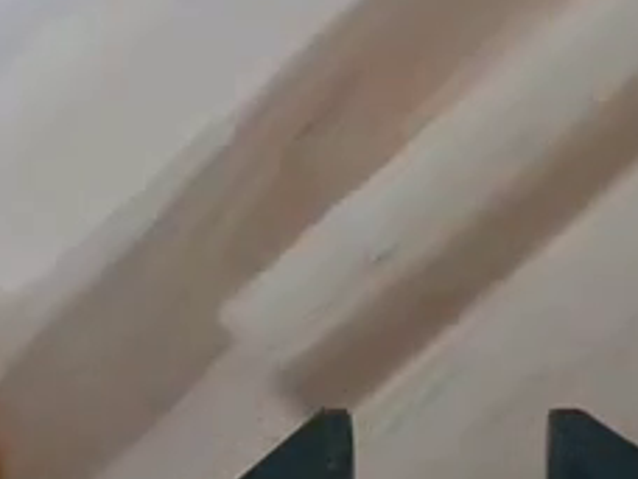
(1) As seen in the photo, which lies farther from the camera: the point at 300,452 or the point at 144,133?
Solution: The point at 144,133.
(2) How far away from the viewer does the point at 216,228 sit?
Solution: 245 mm.
(3) The point at 440,37 — depth?
Solution: 245 mm.
(4) depth of the point at 116,177
Solution: 258 mm.
(5) I need to know if the point at 292,267 is closer than 100 mm to the camera. True or false?
Solution: False.
